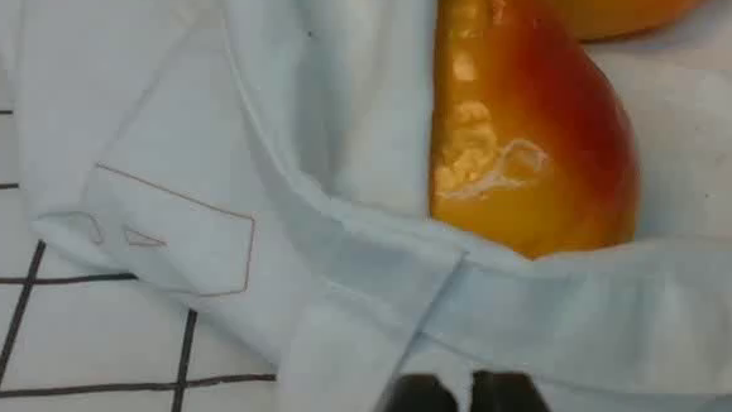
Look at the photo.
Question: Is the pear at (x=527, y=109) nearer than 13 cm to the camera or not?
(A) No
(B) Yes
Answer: A

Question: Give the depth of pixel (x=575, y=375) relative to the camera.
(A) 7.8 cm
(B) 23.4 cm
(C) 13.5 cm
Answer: B

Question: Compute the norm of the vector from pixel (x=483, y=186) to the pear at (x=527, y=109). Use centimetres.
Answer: 1.9 cm

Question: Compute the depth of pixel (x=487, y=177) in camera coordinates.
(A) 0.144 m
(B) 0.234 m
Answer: B

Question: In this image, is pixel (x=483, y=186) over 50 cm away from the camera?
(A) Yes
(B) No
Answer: B

